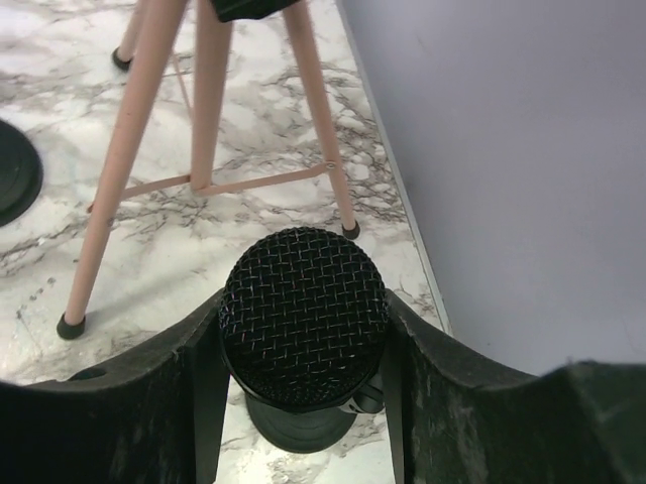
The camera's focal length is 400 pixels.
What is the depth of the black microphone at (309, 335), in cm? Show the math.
Real size: about 5.1 cm
Opposite edges: (231, 372), (386, 300)
Size in pixels = sqrt((386 - 231)^2 + (372 - 300)^2) = 171 px
Distance from the camera = focal length * real size / size in pixels = 400 * 5.1 / 171 = 11.9 cm
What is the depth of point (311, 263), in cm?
12.6
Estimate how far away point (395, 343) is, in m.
0.117
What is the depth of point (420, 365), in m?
0.087
